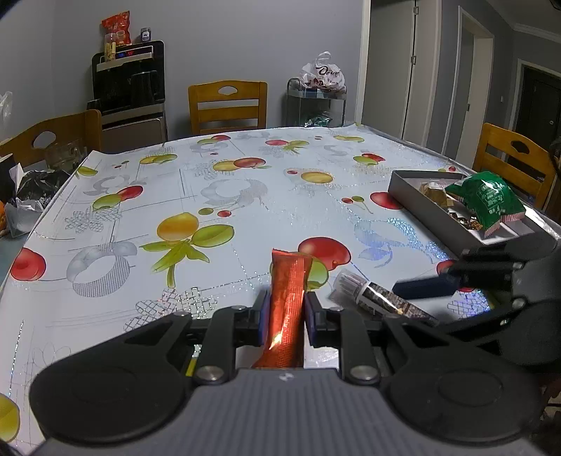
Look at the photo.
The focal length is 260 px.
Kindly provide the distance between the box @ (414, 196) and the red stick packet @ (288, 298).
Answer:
264 mm
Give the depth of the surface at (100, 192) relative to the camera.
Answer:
372 mm
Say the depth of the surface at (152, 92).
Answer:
1081 mm
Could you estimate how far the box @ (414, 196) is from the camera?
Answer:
328 mm
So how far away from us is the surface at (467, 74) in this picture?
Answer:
2143 mm
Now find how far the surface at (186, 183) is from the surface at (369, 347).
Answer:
393 mm
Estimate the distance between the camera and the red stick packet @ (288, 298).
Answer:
155 mm
